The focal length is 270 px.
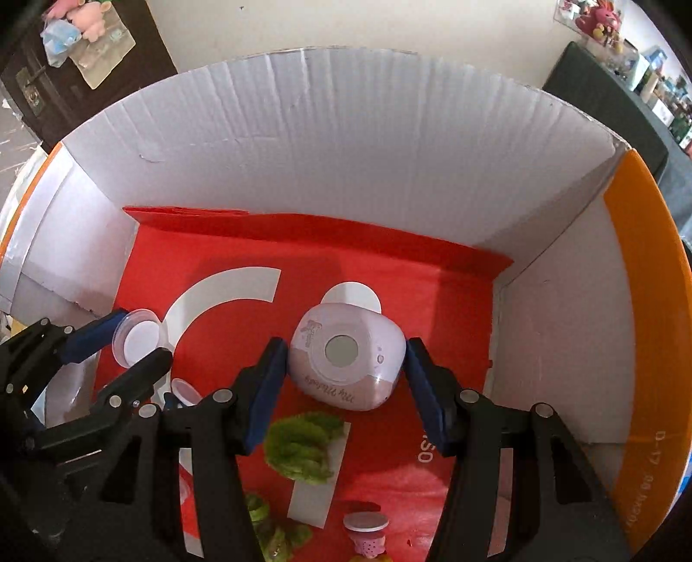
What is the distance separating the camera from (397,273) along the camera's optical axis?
0.456 feet

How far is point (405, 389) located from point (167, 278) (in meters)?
0.160

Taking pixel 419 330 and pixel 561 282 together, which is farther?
pixel 419 330

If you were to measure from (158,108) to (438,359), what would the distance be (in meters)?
0.174

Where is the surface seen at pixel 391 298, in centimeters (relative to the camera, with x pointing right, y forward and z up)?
(2.4, 13.5, -1.1)

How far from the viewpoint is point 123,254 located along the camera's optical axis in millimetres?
151

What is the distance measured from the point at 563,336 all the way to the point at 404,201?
8.8 centimetres

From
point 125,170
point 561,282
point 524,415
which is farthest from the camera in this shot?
point 125,170

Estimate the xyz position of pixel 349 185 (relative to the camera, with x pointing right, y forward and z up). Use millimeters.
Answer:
(2, 105, 37)

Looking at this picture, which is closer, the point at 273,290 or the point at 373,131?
the point at 373,131

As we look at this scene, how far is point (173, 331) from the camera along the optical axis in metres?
0.137

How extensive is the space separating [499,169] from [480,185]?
0.43 inches

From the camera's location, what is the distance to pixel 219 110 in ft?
0.258

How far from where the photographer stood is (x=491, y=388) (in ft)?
0.368

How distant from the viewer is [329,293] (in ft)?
0.456

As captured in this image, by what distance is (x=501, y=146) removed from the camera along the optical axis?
0.067 meters

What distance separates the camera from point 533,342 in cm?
9.9
